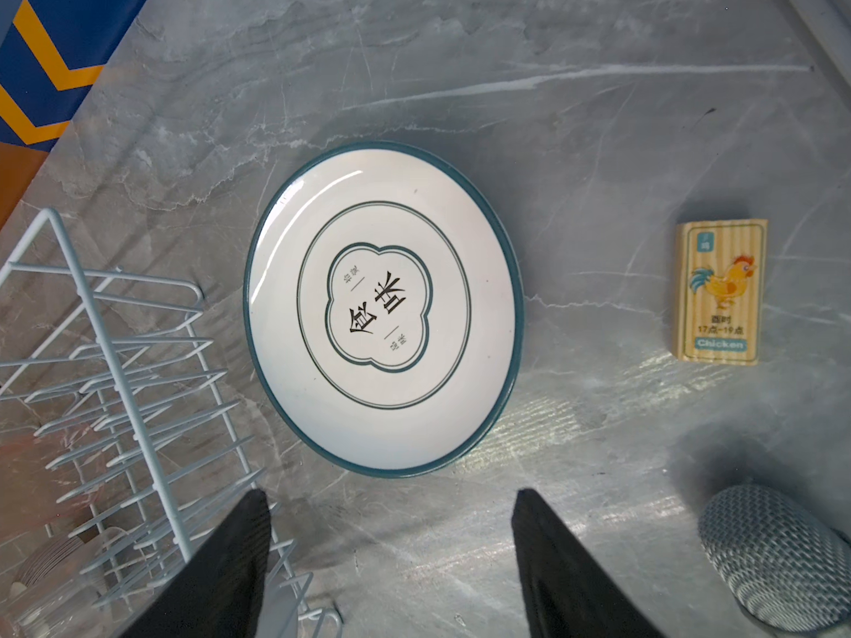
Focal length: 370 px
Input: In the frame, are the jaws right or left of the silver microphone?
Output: left
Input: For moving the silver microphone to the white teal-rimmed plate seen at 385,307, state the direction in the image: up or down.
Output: up
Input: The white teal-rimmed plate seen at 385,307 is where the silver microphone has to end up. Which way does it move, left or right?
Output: left
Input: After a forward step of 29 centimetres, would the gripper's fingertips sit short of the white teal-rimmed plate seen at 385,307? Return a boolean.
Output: false
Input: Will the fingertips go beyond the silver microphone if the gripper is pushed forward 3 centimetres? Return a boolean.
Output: true
